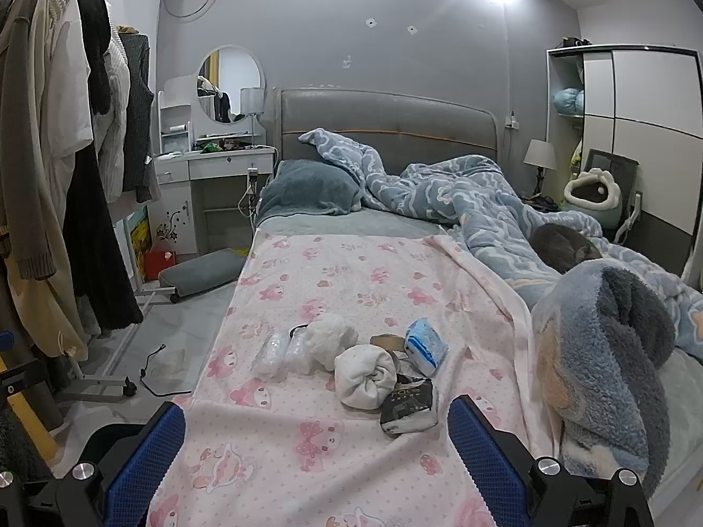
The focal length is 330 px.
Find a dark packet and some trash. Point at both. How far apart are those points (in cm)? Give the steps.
Dark packet: at (410, 405), depth ≈ 29.2 cm
Trash: at (359, 368), depth ≈ 32.6 cm
Offset in the image plane ≈ 5.5 cm
Depth offset = 32.6 - 29.2 = 3.4 cm
Total distance = √(offset in the image plane² + depth offset²) = √(5.5² + 3.4²) = 6.5 cm
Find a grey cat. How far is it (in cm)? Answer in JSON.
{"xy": [563, 249], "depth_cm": 71.9}
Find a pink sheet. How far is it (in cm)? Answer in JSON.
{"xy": [306, 490], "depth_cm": 23.8}
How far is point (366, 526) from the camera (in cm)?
20.8
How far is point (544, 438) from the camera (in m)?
0.257
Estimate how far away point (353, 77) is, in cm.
169.5
